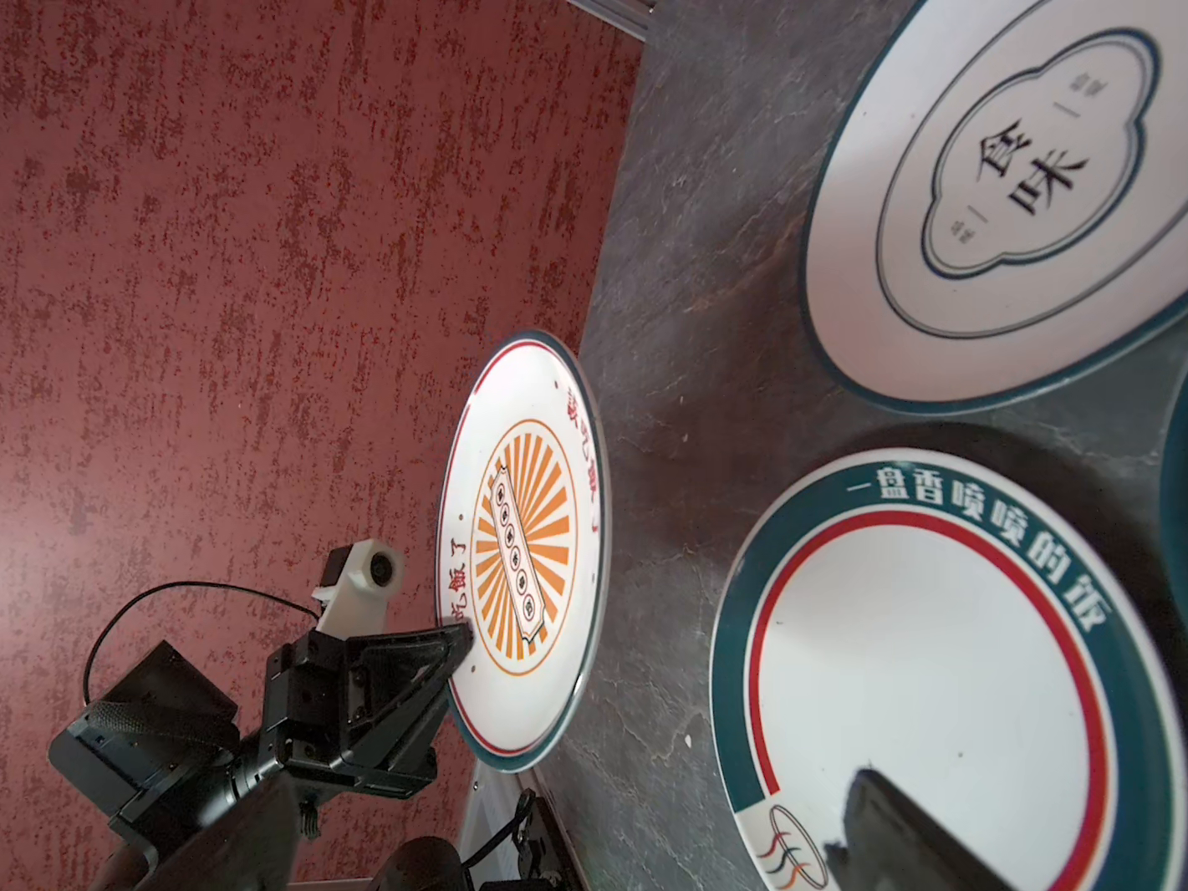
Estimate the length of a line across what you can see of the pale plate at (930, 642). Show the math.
Physical span ≈ 17.6 cm
Edge pixels: (715, 729), (1172, 702)
Apparent span = √((1172 − 715)² + (729 − 702)²) = 458 px
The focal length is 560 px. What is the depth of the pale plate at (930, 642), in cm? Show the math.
Depth = focal length × physical span ÷ apparent span = 560 × 17.6 ÷ 458 = 21.5 cm
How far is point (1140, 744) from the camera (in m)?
0.143
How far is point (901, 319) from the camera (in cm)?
23.9
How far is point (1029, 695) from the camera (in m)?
0.174
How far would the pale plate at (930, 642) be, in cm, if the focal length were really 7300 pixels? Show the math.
Depth = focal length × physical span ÷ apparent span = 7300 × 17.6 ÷ 458 = 280.5 cm
